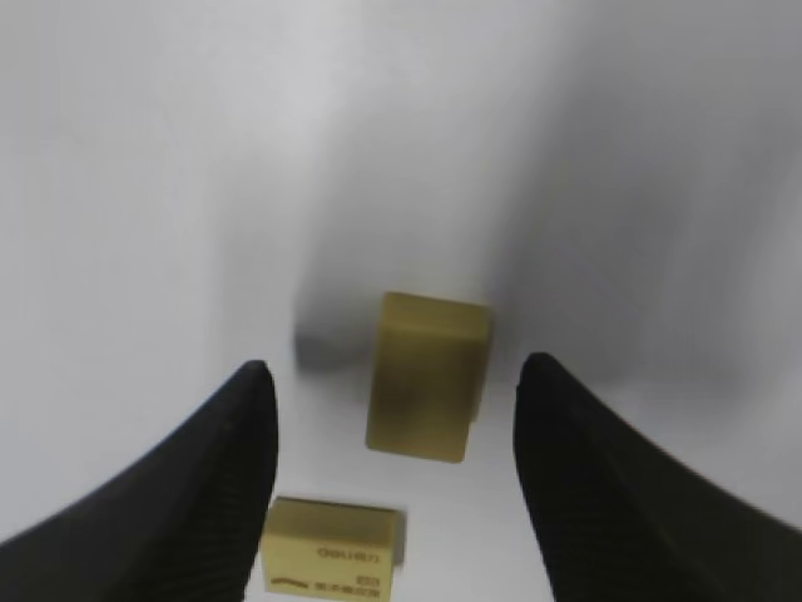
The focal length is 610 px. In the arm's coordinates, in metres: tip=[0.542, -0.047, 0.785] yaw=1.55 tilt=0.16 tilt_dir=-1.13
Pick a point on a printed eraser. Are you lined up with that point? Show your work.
Printed eraser: pixel (335, 549)
Going straight down, the gripper lands at: (398, 401)
Error right in the image ≈ -0.015 m
Error up in the image ≈ -0.045 m
Image right, in the arm's axes = (cos(yaw), sin(yaw)) = (cos(1.55), sin(1.55)) = (0.021, 1.000)
Image up, in the arm's axes = (-sin(yaw), cos(yaw)) = (-1.000, 0.021)
Move = error right × image right + error up × image up = -0.015 × (0.021, 1.000) + (-0.045) × (-1.000, 0.021) = (0.045, -0.016) m
New position = tip + move = (0.542, -0.047) + (0.045, -0.016) = (0.587, -0.063) m
Distance to move = √(0.045² + (-0.016)²) = 0.048 m
Lined up (within 0.02 m)? 0.048 ≥ 0.02, so no
